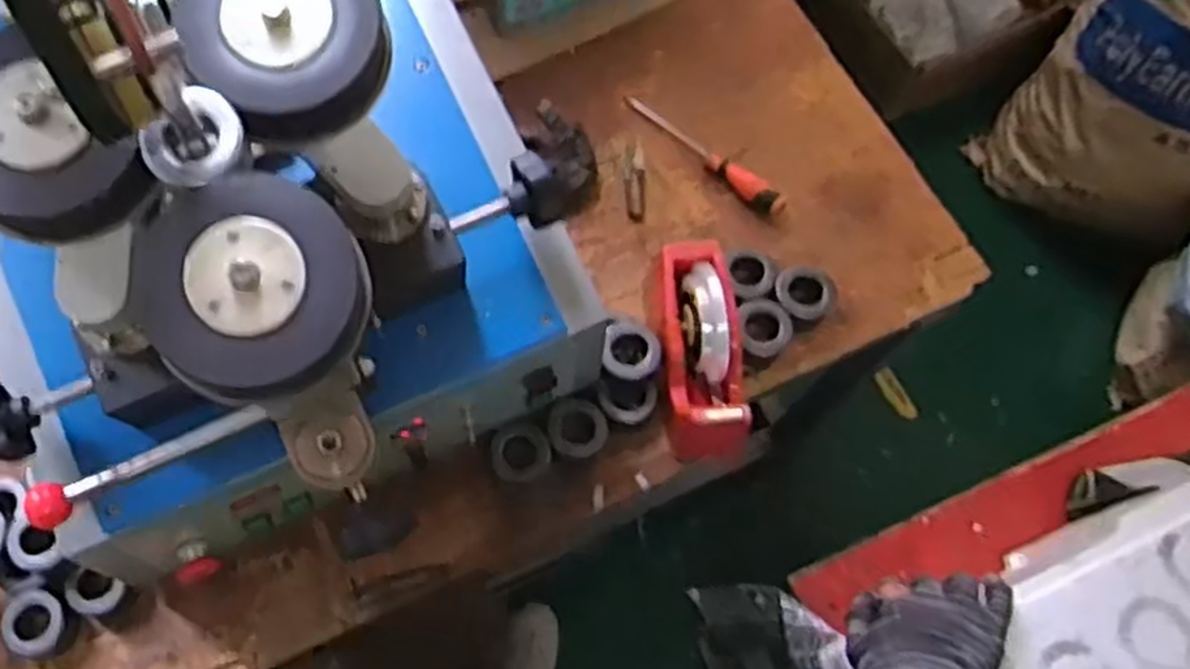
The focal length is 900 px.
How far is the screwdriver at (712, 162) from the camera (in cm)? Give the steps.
Opposite edges: (624, 101), (784, 207)
True size parallel to the image plane ~ 21.6 cm
Size in the image = sqrt((784 - 624)**2 + (207 - 101)**2) = 192 px
Depth = focal length * true size / size in the image = 900 * 21.6 / 192 = 101.2 cm
